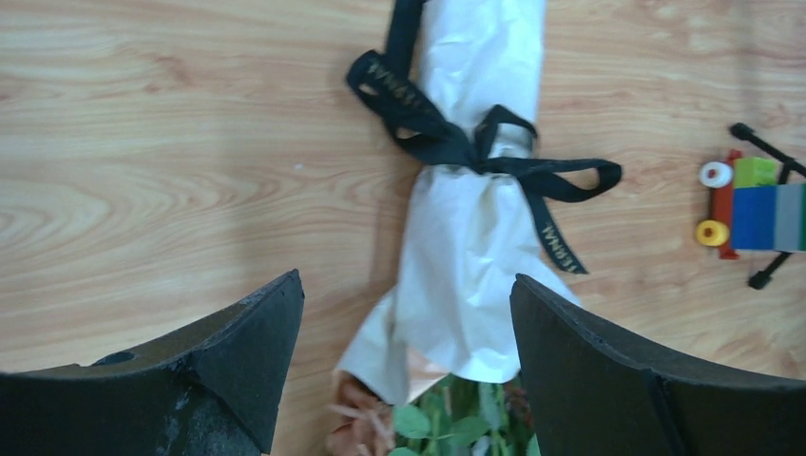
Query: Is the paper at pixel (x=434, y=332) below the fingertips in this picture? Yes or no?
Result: yes
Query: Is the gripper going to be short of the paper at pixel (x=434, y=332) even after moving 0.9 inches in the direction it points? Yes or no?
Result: yes
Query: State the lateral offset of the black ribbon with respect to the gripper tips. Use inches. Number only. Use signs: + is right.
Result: +0.6
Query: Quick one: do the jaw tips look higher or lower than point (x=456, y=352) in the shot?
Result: higher
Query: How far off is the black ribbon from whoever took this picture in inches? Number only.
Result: 11.3
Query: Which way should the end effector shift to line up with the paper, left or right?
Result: right
